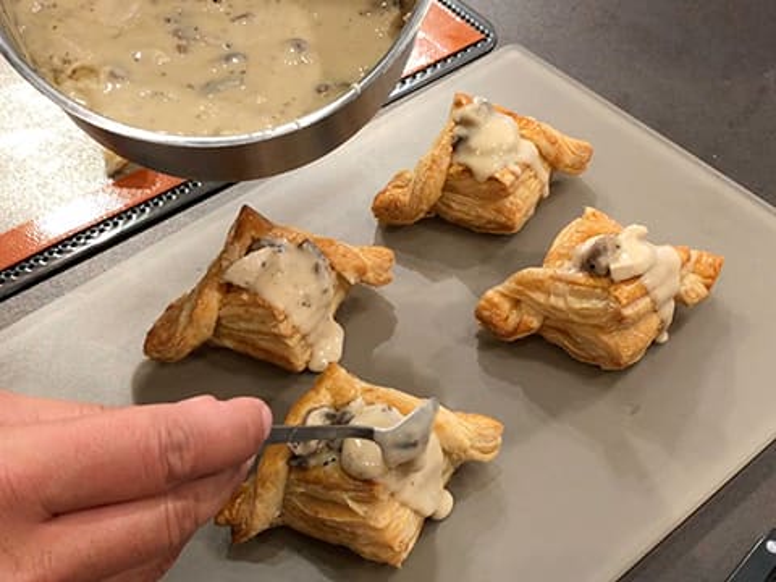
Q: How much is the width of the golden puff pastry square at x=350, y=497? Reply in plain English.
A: A gripper closing on the golden puff pastry square at x=350, y=497 needs an opening of about 8.5 centimetres.
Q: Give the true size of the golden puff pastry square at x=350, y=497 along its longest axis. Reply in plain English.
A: At full length, the golden puff pastry square at x=350, y=497 measures close to 12.1 centimetres.
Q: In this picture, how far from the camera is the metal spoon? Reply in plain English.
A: The z-distance from the camera to the metal spoon is 63.9 centimetres.
